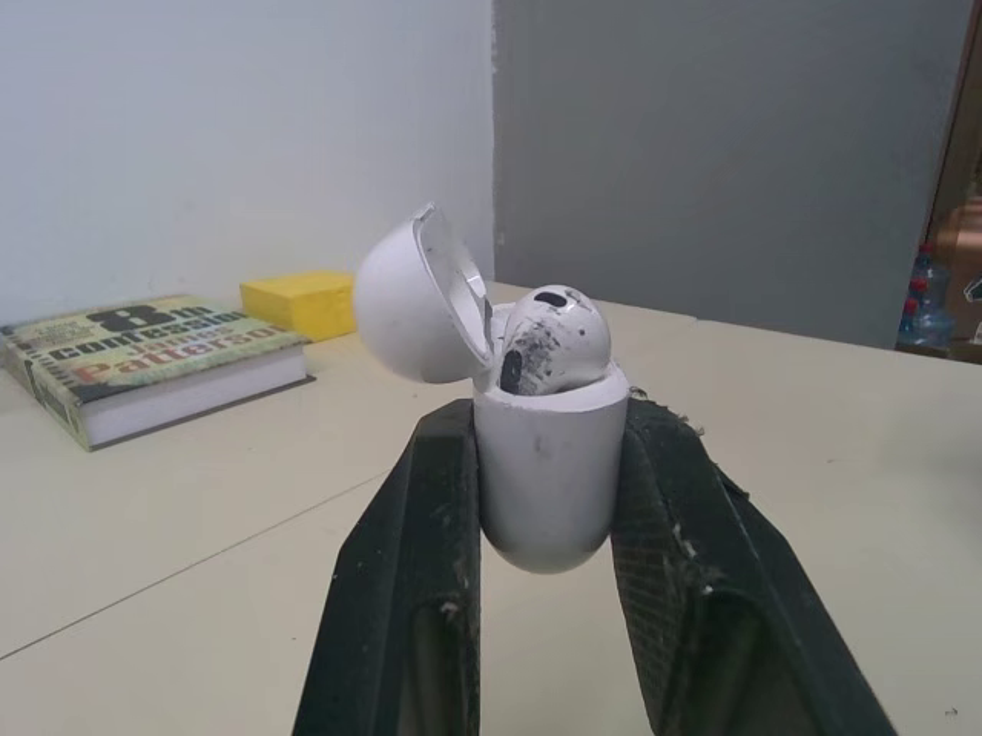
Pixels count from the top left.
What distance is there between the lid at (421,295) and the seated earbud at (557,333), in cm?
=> Straight line: 1.7 centimetres.
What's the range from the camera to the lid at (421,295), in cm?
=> 6.9 centimetres from the camera.
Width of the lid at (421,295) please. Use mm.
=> About 17 millimetres.
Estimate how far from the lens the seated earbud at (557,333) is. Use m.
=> 0.073 metres.
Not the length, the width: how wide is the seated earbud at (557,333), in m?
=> That'd be about 0.013 metres.
